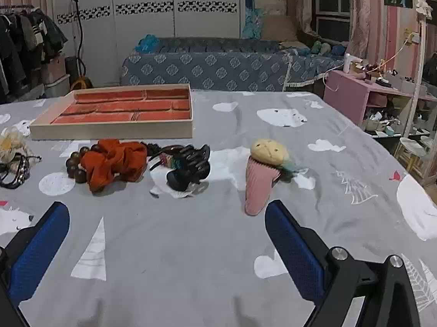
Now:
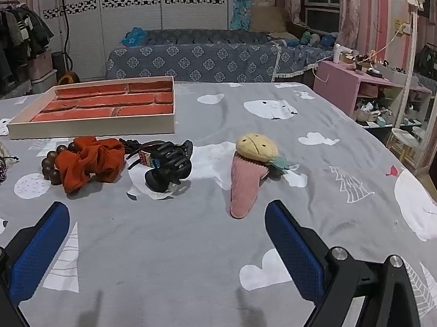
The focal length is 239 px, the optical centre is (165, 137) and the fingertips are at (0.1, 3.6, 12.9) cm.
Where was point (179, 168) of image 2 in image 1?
[198, 169]
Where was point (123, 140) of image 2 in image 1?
[145, 144]
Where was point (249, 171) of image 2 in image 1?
[262, 174]
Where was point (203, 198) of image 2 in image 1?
[220, 197]
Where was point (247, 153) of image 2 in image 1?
[261, 157]
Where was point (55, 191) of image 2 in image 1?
[80, 188]
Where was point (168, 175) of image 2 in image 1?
[188, 175]
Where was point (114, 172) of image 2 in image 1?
[137, 172]
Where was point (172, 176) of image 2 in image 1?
[192, 176]
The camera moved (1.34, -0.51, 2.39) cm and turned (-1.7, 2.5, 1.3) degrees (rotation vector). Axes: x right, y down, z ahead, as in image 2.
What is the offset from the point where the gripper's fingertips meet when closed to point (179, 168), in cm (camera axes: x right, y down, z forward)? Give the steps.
In image 1: (198, 169)
Lens distortion: small
With the camera's turn undone = (198, 169) rotated by (1.7, -2.5, -1.3) degrees = (188, 161)
Disparity in x = 188 − 179 = 9 px, too small to triangulate
Depth ≈ 25.3 cm
Right of the camera = (x − centre x) × depth ÷ focal length = (179 − 165) × 25.3 ÷ 239 = 1.5 cm
Down from the camera = (y − centre y) × depth ÷ focal length = (168 − 137) × 25.3 ÷ 239 = 3.3 cm
From the fingertips = (right, down, depth) − fingertips = (1.5, 3.3, 25.3) − (0.1, 3.6, 12.9) = (1.4, -0.3, 12.4) cm
Between the fingers? no
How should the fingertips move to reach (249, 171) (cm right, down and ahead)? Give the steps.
In image 1: (262, 174)
Lens distortion: small
With the camera's turn undone = (262, 174) rotated by (1.7, -2.5, -1.3) degrees = (250, 164)
Disparity in y = 164 − 171 = -7 px, too small to triangulate
Depth ≈ 25.7 cm
Right of the camera ≈ 9.5 cm
Down from the camera ≈ 3.9 cm
From the fingertips = (right, down, depth) − fingertips = (9.5, 3.9, 25.7) − (0.1, 3.6, 12.9) = (9.4, 0.3, 12.8) cm
Between the fingers? no
